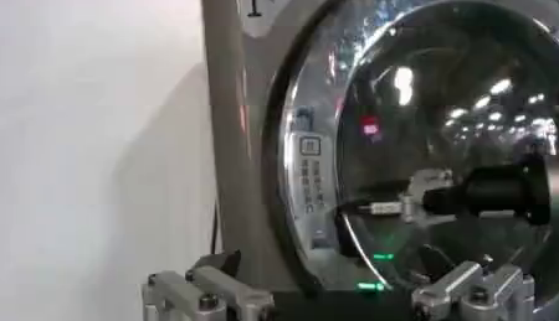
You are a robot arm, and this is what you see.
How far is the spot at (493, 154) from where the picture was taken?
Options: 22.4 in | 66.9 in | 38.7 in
22.4 in
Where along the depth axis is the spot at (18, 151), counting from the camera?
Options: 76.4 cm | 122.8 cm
122.8 cm
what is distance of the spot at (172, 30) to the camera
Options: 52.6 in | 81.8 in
52.6 in
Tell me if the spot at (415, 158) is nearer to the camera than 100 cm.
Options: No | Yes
Yes
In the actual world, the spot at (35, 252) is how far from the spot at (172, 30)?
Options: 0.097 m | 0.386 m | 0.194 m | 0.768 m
0.768 m
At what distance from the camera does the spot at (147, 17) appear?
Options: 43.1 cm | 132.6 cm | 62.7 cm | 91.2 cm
132.6 cm
